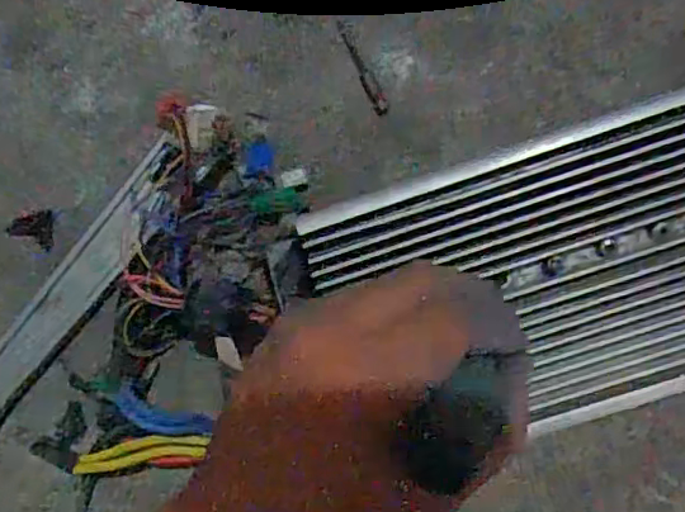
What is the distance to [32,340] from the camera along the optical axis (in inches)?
17.33

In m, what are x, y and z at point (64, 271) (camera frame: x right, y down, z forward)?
(-0.172, 0.010, 0.438)

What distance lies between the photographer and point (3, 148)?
0.442m

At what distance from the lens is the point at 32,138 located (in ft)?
1.445

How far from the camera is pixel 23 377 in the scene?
44.0 centimetres

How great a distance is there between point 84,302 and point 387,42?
0.791ft

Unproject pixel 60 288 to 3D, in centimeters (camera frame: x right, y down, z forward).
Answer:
(-17.5, 2.0, 43.8)

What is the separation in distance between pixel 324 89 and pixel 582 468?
0.893 ft

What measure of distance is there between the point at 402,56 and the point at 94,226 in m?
0.212

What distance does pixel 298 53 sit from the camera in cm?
42.3

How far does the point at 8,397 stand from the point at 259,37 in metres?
0.271

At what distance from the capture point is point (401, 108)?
0.419m

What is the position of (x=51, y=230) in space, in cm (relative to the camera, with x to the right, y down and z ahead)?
(-18.0, -1.6, 43.8)

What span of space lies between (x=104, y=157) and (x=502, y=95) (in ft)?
0.794

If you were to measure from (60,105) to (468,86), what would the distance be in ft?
0.818

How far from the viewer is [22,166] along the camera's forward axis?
441 millimetres

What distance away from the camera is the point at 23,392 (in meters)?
0.440

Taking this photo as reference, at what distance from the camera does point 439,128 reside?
42.0 centimetres
